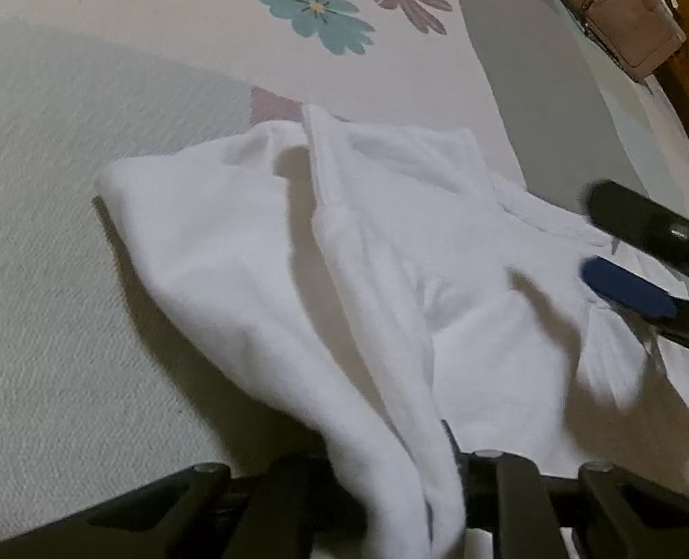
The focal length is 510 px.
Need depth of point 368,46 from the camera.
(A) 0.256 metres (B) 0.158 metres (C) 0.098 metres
A
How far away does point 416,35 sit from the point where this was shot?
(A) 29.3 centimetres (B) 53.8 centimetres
A
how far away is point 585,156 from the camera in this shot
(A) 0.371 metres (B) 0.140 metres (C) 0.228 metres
A
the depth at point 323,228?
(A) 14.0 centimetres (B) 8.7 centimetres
A
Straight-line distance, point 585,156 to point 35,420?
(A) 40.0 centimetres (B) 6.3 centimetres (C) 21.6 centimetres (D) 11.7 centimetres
A
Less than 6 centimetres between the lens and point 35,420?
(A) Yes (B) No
B
